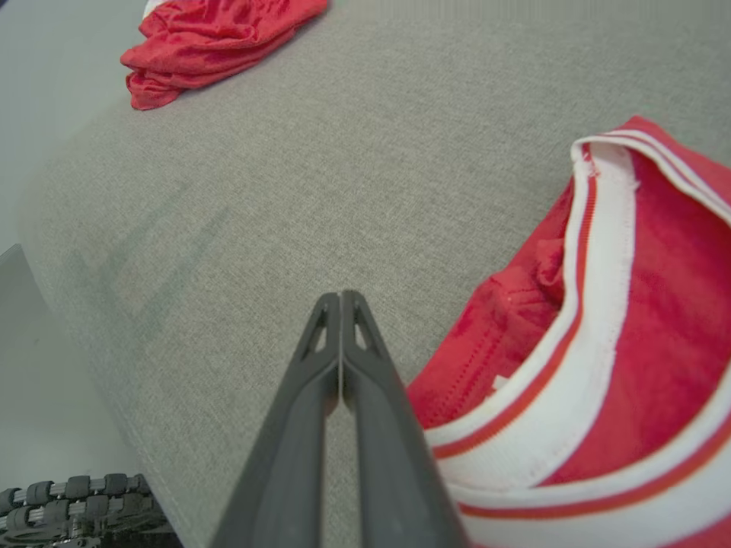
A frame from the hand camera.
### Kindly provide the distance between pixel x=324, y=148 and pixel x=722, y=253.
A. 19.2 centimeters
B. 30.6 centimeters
A. 19.2 centimeters

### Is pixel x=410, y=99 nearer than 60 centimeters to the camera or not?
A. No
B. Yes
B. Yes

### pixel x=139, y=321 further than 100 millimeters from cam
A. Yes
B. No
A. Yes

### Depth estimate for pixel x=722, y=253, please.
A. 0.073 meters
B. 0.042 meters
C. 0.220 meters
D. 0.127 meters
D. 0.127 meters

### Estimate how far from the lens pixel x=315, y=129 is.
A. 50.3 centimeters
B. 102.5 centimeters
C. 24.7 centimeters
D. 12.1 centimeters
C. 24.7 centimeters

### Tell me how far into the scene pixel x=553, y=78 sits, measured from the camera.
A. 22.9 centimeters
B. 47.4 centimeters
A. 22.9 centimeters

